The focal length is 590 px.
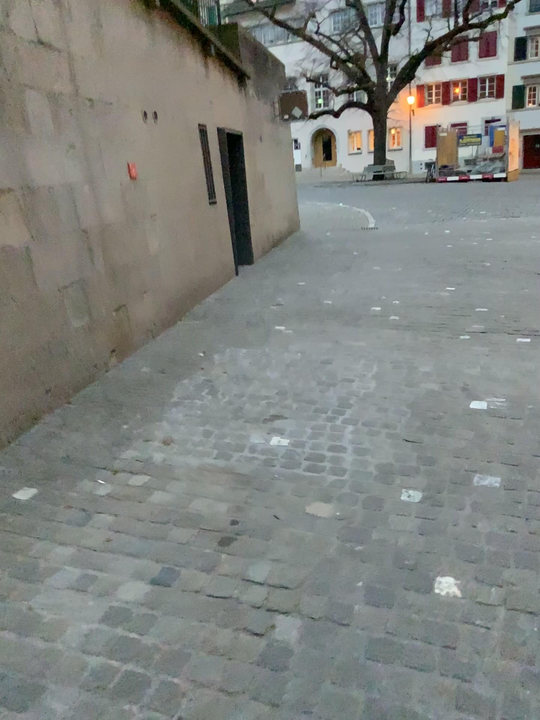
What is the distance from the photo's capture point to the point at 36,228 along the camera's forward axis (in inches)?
135

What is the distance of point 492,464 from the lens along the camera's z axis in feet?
8.93

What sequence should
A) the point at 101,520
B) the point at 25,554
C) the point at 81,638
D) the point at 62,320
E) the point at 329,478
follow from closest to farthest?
the point at 81,638
the point at 25,554
the point at 101,520
the point at 329,478
the point at 62,320

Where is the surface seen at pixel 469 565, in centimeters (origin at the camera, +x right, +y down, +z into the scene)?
(69, 73, 205)

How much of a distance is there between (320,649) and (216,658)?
30 centimetres

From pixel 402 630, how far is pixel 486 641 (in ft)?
0.78

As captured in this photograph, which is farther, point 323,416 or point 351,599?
point 323,416

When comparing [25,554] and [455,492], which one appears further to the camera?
[455,492]

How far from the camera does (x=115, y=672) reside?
5.40 ft

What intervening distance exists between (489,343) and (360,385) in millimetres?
1291

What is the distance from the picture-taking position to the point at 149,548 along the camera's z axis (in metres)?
2.18

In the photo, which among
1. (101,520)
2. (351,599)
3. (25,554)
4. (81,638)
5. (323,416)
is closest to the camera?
(81,638)

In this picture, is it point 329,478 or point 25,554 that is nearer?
point 25,554

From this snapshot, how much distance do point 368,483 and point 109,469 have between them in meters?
1.19

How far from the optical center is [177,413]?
134 inches

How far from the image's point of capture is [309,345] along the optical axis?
4.53m

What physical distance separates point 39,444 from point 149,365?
1.30 metres

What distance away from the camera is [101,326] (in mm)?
4168

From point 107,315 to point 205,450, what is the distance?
5.69 feet

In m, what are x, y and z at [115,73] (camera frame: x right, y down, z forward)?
(-1.20, -2.18, 4.64)

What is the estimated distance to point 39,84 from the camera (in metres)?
3.53

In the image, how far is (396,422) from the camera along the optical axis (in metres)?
3.20

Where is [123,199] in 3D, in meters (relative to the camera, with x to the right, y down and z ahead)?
(-1.13, -1.19, 4.62)
